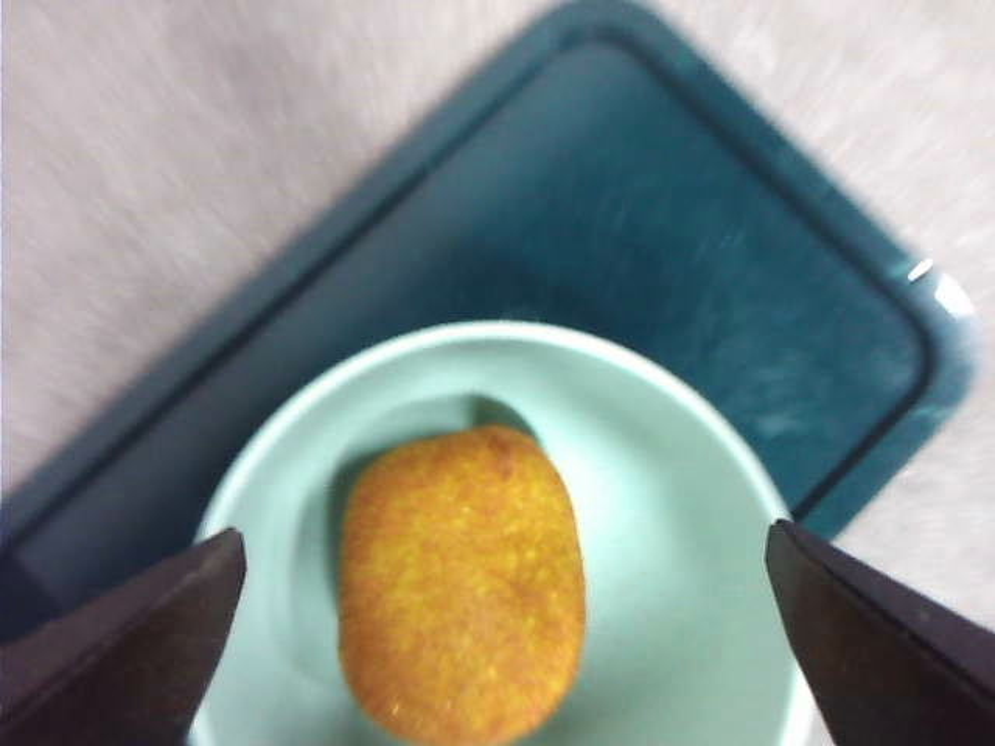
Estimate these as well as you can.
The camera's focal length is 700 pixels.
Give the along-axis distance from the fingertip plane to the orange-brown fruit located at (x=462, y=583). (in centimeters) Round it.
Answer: 2 centimeters
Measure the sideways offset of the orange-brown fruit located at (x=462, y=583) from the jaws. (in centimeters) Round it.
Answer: 1 centimeter left
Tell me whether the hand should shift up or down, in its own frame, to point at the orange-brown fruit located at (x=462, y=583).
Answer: down
